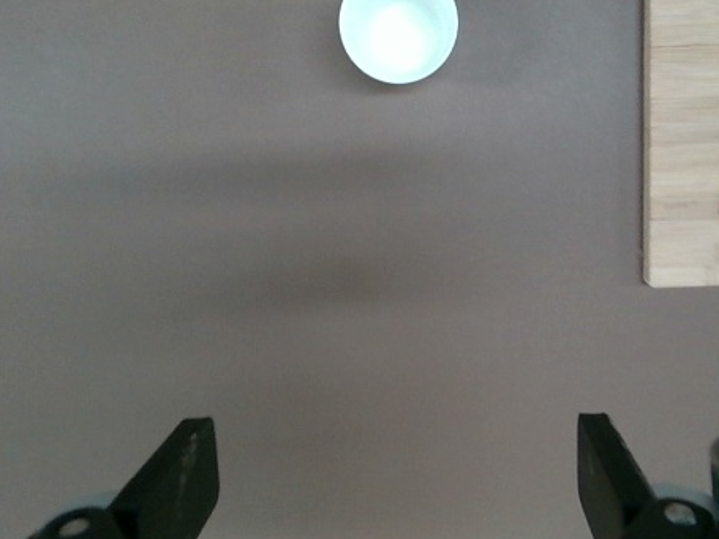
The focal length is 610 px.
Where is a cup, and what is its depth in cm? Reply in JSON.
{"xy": [399, 10], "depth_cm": 44.5}
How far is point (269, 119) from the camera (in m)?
0.482
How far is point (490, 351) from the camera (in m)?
0.508
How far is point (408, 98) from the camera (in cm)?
47.7
